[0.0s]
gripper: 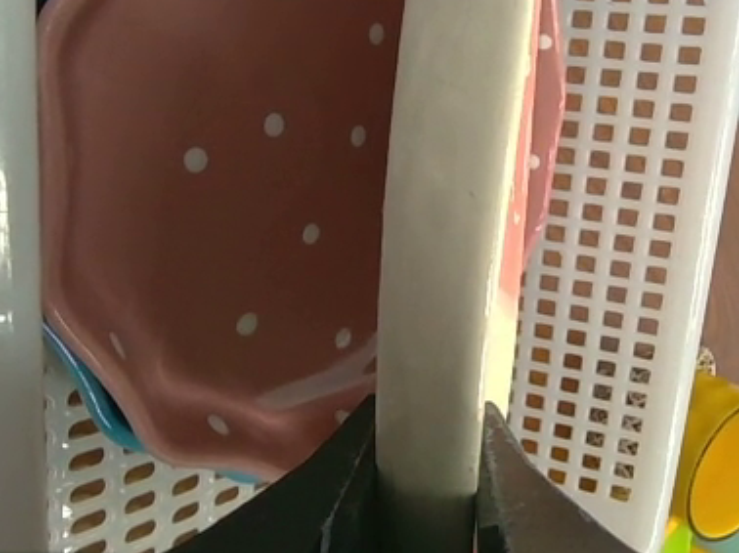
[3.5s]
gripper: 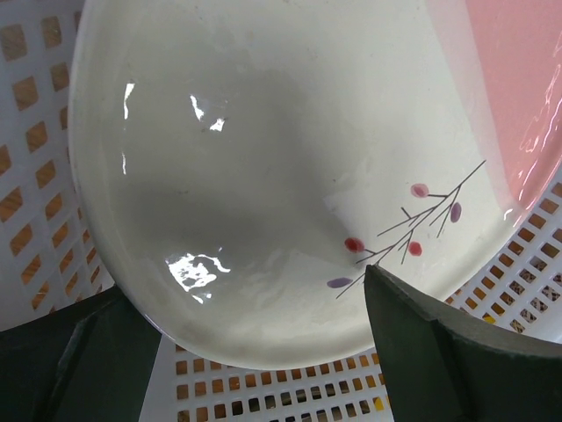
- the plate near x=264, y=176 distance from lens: 4.5 inches
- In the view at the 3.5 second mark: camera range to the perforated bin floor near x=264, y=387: 8.4 inches
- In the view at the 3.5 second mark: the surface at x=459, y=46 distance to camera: 5.1 inches
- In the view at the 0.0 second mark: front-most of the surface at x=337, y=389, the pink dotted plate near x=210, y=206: the pink dotted plate near x=210, y=206
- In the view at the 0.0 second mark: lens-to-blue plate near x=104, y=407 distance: 7.6 inches
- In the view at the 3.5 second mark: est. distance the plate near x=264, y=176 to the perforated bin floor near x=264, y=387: 6.1 inches
